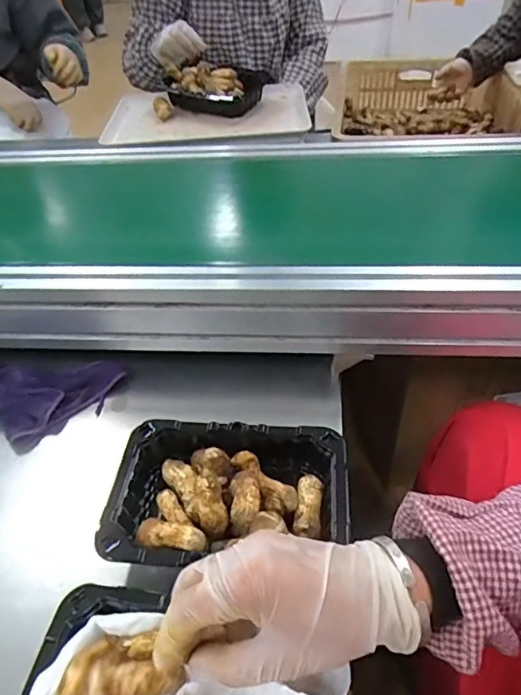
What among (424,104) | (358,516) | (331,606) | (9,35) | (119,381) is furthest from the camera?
(424,104)

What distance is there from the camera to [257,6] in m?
0.986

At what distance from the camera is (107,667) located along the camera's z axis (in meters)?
0.277

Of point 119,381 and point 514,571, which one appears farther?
point 119,381

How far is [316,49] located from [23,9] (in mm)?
678

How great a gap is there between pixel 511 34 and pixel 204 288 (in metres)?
1.108

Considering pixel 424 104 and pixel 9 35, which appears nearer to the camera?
pixel 9 35

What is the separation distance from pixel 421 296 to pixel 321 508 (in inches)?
8.01

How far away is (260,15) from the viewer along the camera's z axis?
99.6 cm

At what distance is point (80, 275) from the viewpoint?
18.51 inches

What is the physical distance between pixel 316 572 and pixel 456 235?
24.60 inches

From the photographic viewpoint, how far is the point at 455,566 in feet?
0.894

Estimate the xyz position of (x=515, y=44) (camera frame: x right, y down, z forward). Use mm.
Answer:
(568, -677, 1103)

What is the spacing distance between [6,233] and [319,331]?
0.523 m

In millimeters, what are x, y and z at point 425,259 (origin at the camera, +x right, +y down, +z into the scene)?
(265, -142, 796)

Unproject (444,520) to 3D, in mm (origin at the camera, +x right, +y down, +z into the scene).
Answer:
(111, 104, 298)

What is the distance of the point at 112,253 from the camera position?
2.620 feet

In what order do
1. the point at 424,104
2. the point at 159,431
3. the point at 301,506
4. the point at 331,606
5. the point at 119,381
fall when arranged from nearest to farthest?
the point at 331,606 < the point at 301,506 < the point at 159,431 < the point at 119,381 < the point at 424,104

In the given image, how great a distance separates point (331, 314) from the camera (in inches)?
18.26

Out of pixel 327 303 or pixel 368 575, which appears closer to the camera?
pixel 368 575

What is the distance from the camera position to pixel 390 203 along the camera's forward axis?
0.708 metres

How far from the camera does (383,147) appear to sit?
25.41 inches

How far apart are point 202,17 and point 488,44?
2.125ft
